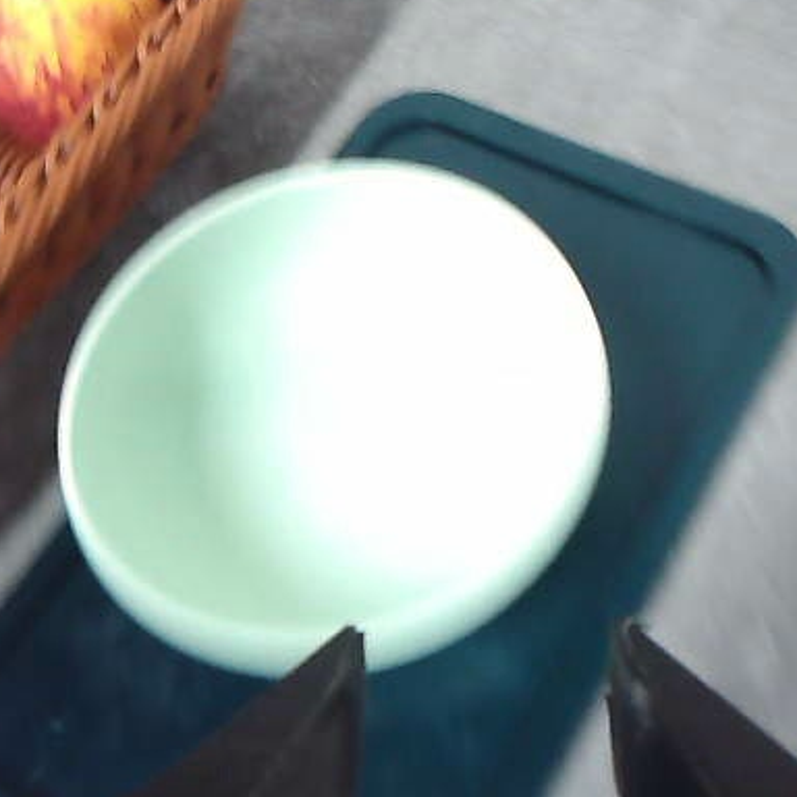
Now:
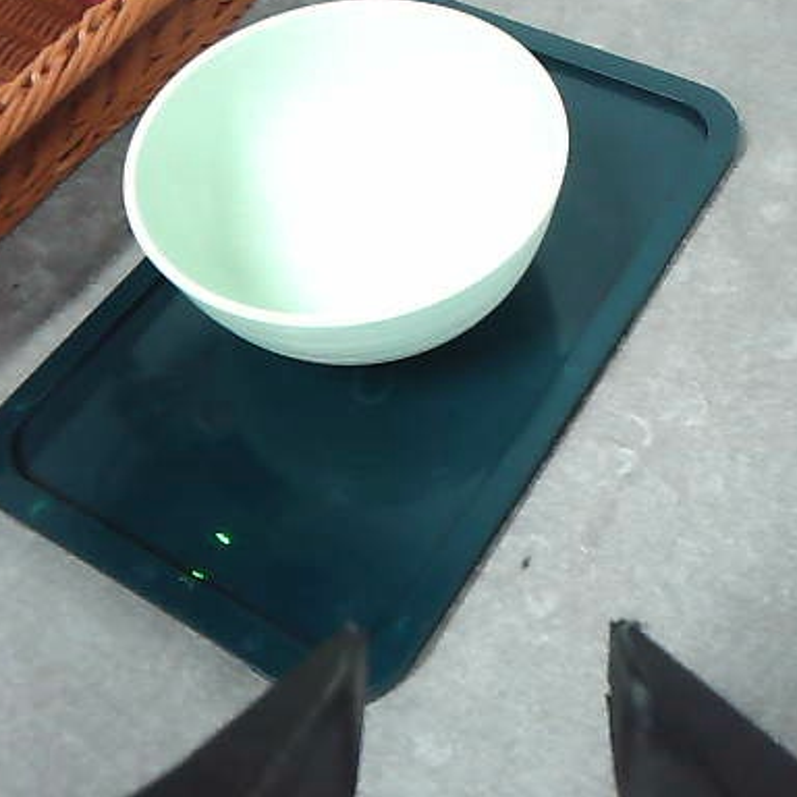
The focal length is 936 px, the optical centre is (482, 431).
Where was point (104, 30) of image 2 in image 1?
[30, 210]
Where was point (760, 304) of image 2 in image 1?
out of view
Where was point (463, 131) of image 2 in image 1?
[474, 319]
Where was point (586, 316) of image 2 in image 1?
[629, 539]
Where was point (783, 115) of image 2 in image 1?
out of view
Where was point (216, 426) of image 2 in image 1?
[195, 697]
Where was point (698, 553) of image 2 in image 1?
out of view
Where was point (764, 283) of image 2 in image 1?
out of view
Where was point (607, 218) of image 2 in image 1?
[651, 400]
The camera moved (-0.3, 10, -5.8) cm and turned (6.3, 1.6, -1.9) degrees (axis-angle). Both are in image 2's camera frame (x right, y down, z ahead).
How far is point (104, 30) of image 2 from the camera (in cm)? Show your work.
Same point in image 1: (30, 210)
Lens distortion: small
With the camera's turn undone = (30, 210) rotated by (-6.3, -1.6, 1.9) degrees = (13, 299)
Shift in y = 299 - 30 = 269 px
Pixels from centre = 299 - 431 = -132 px
Depth = (focal length · move down - pixels from centre · move ahead) / shift = (936 · 10 - (-132) · (-5.8)) / 269 = (9360 - 765.6) / 269 = 8594.4 / 269 = 31.9 cm
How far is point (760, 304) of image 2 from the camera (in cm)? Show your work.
Same point in image 1: out of view, so can't triangulate
Depth by eye ≈ 32.3 cm
